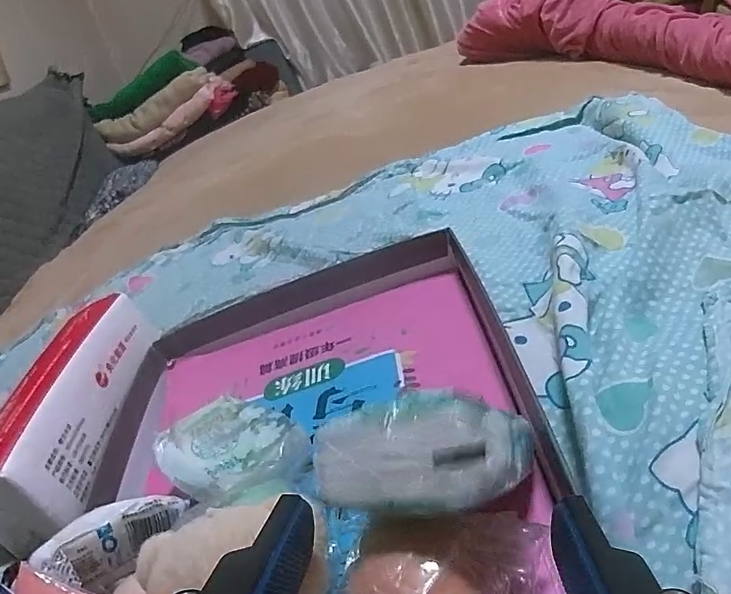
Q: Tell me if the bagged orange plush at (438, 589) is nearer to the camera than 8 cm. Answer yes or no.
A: No
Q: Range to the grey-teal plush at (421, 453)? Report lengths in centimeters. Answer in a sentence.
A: The scene depth at the grey-teal plush at (421, 453) is 11.8 cm.
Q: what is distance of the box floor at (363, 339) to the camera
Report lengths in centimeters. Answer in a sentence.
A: Relative to the camera, the box floor at (363, 339) sits at a depth of 29.0 cm.
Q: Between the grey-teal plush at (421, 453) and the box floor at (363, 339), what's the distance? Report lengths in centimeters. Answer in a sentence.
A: The distance separating the grey-teal plush at (421, 453) and the box floor at (363, 339) is roughly 17.4 cm.
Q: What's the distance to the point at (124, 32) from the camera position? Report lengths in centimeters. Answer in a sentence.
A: The distance from the camera to the point at (124, 32) is 234.1 cm.
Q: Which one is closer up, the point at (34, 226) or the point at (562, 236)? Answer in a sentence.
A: The nearer to the camera, of the point at (34, 226) and the point at (562, 236), is the point at (562, 236).
